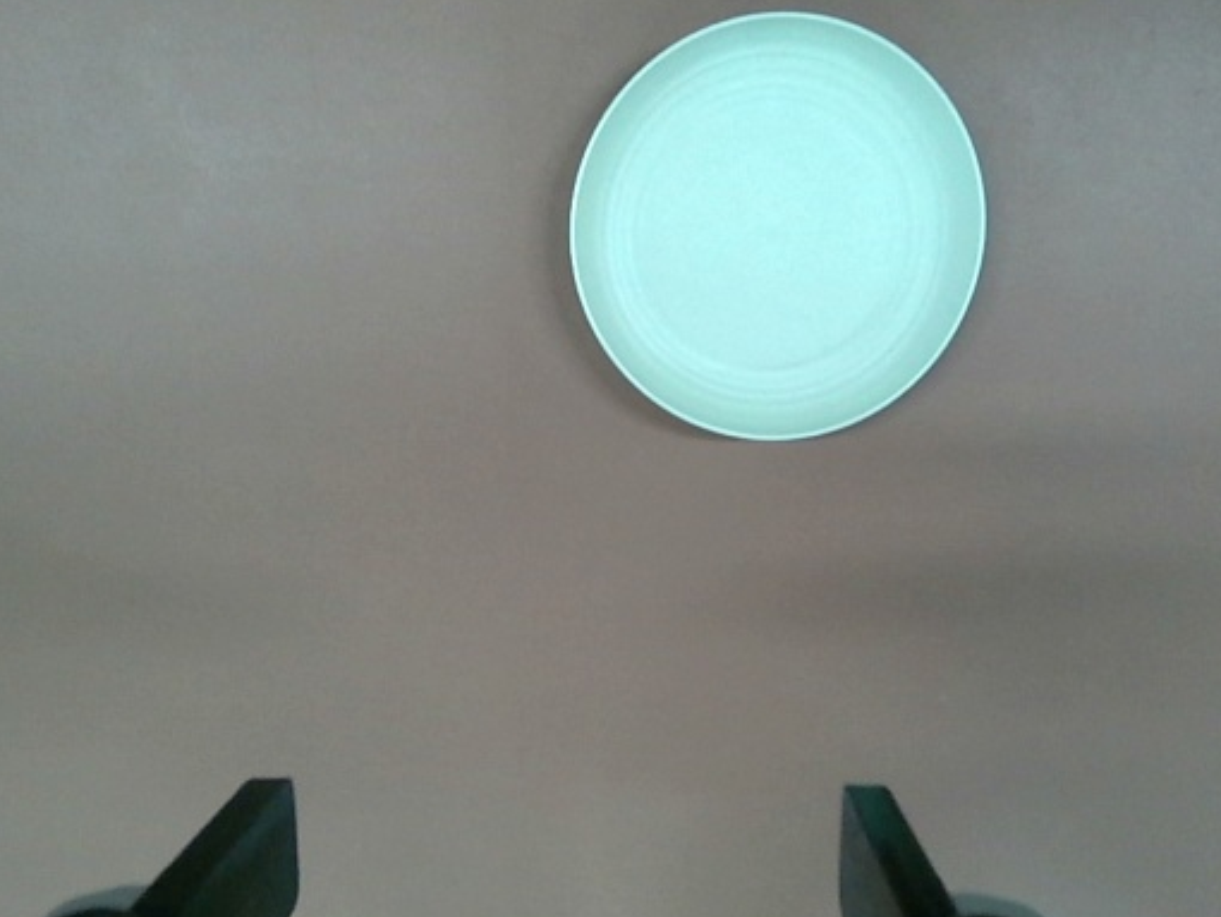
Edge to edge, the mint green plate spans 8.8 inches.
